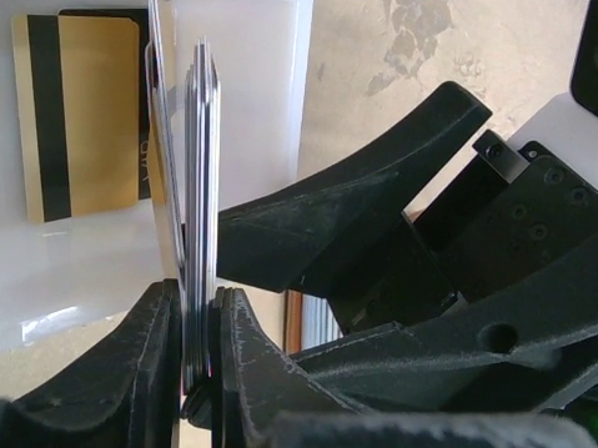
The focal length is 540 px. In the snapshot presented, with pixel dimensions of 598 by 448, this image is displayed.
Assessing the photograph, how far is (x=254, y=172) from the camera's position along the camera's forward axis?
224 millimetres

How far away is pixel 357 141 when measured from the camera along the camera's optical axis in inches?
15.38

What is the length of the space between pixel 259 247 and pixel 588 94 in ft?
0.40

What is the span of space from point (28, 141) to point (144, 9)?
8.0 cm

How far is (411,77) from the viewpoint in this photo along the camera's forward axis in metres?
0.42

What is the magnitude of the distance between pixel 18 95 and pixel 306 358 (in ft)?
0.49

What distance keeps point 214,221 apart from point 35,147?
118mm

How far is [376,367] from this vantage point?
0.14 meters

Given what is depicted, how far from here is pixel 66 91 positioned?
210 millimetres

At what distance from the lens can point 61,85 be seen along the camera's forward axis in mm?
208

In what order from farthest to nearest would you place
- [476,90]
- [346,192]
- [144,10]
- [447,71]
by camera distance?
1. [476,90]
2. [447,71]
3. [144,10]
4. [346,192]

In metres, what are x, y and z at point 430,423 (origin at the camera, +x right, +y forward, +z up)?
(0.008, 0.035, -0.012)

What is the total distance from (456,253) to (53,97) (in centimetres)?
16.6

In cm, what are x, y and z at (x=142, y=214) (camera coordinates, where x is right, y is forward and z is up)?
(-7.9, 26.4, 0.5)

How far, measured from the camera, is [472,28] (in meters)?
0.47

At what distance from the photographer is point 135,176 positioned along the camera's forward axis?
0.810ft

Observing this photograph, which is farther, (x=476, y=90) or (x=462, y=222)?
(x=476, y=90)

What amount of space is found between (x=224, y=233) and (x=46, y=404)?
0.12 meters

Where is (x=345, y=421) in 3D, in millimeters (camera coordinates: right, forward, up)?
(3, 34, -12)

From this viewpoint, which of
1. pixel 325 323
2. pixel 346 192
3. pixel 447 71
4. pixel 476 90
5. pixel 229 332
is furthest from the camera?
pixel 476 90

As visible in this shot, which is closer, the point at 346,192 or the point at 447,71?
the point at 346,192

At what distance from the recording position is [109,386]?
0.08 m

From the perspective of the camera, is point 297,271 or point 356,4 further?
point 356,4
